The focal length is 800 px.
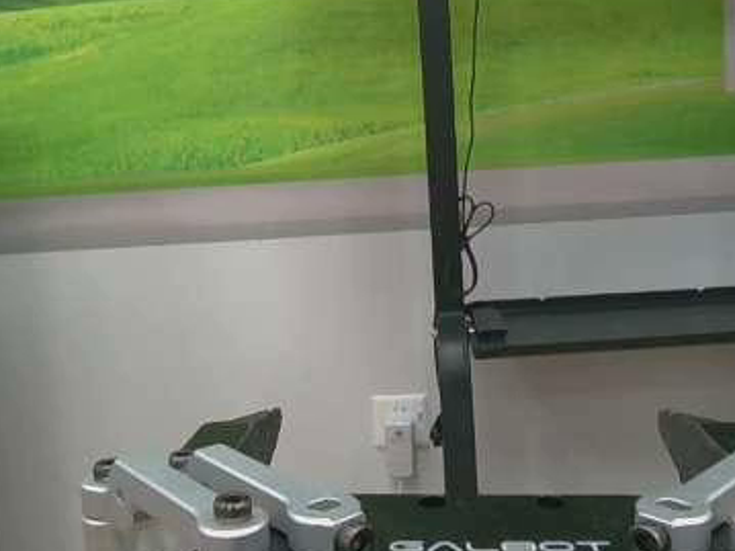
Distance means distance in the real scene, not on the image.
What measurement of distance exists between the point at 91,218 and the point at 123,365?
24.1 centimetres

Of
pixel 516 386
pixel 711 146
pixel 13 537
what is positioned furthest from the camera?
pixel 13 537

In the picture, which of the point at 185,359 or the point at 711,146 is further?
the point at 185,359

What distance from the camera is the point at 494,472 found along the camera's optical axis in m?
1.283

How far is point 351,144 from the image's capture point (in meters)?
1.223

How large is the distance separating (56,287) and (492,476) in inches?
29.73

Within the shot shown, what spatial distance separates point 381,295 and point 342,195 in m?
0.167

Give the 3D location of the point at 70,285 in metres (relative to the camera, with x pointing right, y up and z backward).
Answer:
(-0.467, -0.015, -1.309)

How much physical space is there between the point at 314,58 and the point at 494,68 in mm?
272

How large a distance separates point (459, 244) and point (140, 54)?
1.884ft

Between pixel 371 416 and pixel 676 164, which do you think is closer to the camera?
pixel 676 164

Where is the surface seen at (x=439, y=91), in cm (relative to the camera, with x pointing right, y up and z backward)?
(9.6, 24.6, -105.7)

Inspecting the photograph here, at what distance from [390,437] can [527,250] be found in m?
0.360

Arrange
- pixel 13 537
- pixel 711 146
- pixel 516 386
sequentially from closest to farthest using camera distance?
pixel 711 146 → pixel 516 386 → pixel 13 537

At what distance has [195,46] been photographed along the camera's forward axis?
122.3 cm

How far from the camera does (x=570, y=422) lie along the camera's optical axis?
4.138 ft

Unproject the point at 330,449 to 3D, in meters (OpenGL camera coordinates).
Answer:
(-0.057, -0.279, -1.310)

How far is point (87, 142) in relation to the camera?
1.266 metres

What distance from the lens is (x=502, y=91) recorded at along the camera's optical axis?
46.72 inches

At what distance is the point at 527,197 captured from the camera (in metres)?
1.210

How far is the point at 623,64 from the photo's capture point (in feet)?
3.807

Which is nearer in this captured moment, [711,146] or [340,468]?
[711,146]

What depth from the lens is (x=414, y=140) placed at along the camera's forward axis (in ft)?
3.978
